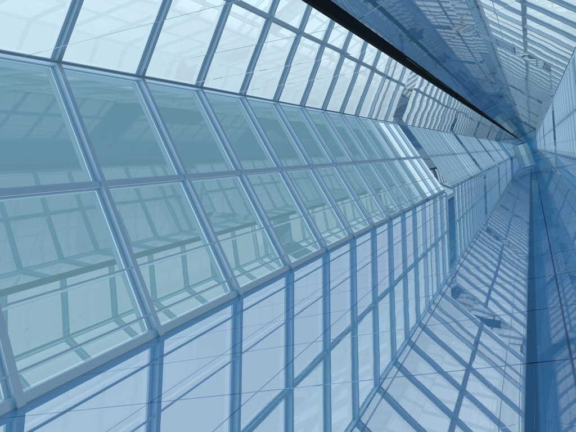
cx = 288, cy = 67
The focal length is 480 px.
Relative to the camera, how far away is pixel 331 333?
427 cm

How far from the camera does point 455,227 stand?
9514 mm

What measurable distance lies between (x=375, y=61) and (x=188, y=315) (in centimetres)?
594

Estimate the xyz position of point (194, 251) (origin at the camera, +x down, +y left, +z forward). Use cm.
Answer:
(1648, 838, 4263)

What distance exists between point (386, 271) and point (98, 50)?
5.48m

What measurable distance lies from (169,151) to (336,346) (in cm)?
609

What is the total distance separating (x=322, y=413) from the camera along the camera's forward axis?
2.71m

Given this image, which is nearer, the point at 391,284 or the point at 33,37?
the point at 391,284

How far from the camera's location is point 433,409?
2403mm

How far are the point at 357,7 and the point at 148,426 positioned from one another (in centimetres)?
524

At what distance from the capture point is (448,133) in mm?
40854

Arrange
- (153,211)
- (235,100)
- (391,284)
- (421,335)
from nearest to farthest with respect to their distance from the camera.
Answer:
(421,335), (391,284), (235,100), (153,211)

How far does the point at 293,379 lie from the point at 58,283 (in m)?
55.7

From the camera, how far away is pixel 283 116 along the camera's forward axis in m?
15.0

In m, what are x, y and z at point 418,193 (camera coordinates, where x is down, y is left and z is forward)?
(5.91, -6.16, 22.41)

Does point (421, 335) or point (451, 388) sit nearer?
point (451, 388)

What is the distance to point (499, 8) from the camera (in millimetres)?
9927

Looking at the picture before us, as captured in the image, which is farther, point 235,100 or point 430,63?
point 235,100

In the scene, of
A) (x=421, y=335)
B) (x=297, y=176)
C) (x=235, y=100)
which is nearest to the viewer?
(x=421, y=335)

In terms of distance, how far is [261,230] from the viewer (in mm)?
37164

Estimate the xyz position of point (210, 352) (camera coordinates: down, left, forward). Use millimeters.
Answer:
(2844, 771, 4746)

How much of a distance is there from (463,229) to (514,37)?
6.33 metres

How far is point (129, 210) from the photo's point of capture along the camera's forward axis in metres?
48.0
